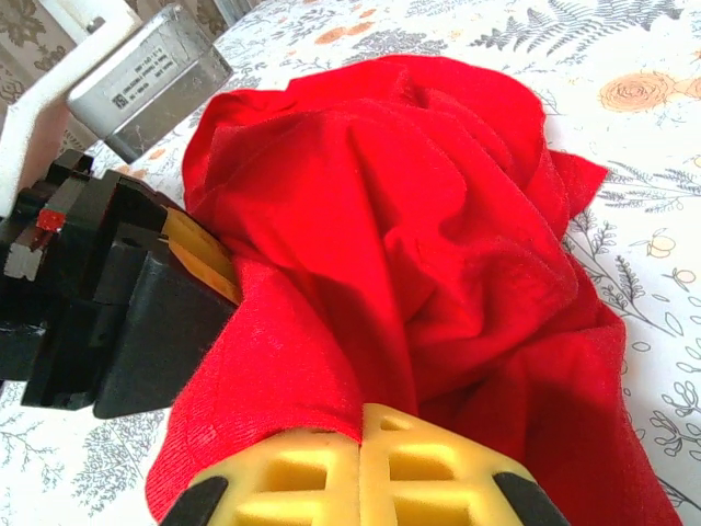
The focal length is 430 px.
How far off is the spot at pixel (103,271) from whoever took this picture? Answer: About 12.3 centimeters.
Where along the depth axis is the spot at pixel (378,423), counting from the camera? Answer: About 8.1 centimeters.
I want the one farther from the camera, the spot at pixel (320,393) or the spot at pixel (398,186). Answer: The spot at pixel (398,186).
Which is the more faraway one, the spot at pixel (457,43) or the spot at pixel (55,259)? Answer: The spot at pixel (457,43).
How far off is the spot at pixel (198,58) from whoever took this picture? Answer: About 12.1 centimeters.
